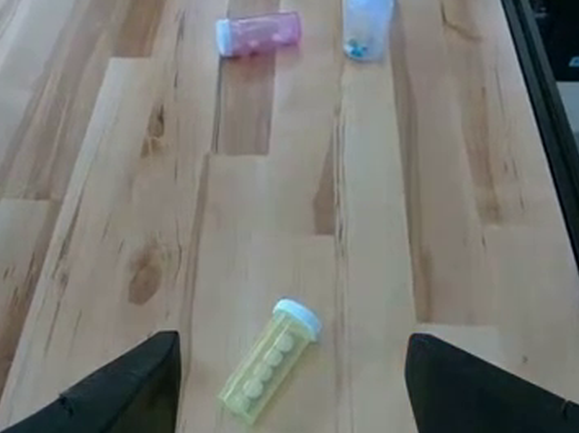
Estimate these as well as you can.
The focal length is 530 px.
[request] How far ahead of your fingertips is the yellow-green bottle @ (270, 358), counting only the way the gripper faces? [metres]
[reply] Approximately 0.15m.
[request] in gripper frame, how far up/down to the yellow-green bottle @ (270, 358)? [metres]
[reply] Down: 0.09m.
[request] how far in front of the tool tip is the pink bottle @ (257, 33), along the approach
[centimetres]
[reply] Approximately 34cm.
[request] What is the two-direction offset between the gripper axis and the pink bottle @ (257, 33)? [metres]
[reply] Left: 0.01m; up: 0.09m.
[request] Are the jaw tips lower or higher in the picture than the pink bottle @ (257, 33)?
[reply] Lower.
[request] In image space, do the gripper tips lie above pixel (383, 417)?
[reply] Yes.
